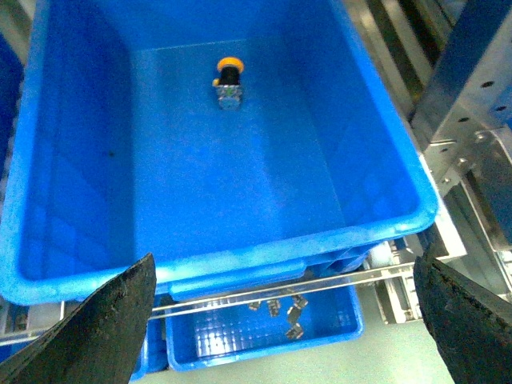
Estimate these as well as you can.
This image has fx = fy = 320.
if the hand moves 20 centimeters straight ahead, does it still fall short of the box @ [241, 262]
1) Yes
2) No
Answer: 2
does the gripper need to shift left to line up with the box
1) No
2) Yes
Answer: 2
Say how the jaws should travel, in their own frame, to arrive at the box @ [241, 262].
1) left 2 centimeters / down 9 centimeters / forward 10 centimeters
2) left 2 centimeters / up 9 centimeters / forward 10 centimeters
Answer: 1
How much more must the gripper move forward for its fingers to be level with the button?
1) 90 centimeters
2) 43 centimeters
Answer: 2
